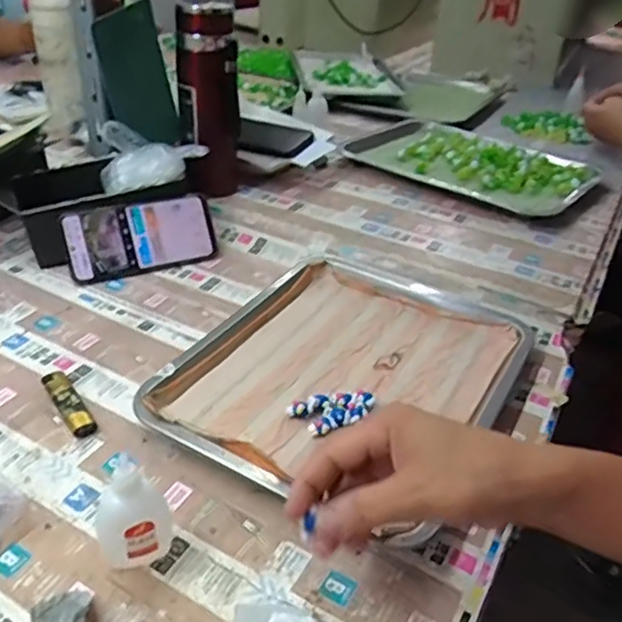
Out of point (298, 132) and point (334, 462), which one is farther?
point (298, 132)

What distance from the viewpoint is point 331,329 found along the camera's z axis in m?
0.619

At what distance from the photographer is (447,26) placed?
1.226 meters

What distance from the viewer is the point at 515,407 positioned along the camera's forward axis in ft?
1.780

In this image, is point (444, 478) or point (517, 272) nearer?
point (444, 478)

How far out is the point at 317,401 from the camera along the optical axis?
20.71 inches

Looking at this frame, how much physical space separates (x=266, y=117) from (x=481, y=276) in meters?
0.383

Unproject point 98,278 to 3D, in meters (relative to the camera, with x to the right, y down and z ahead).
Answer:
(-0.227, -0.034, 0.669)

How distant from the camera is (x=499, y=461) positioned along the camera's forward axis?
331 mm

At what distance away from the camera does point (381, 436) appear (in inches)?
13.81

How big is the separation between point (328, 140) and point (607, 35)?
2.329 feet

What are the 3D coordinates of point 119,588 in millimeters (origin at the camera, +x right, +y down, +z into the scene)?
(-120, 175, 393)

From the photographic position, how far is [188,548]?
1.383ft

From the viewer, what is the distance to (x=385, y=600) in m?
0.397

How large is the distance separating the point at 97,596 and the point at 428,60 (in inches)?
46.89

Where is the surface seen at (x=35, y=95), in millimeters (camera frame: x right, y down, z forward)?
(-443, -346, 1006)

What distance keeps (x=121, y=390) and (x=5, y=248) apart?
0.289 meters

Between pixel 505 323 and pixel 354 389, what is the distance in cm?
17.4

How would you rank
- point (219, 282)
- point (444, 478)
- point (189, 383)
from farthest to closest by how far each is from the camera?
1. point (219, 282)
2. point (189, 383)
3. point (444, 478)

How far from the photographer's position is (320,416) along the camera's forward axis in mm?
518

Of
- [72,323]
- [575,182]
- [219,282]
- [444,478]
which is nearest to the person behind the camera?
[444,478]

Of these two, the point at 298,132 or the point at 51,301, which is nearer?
the point at 51,301

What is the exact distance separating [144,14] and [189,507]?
1.940 ft
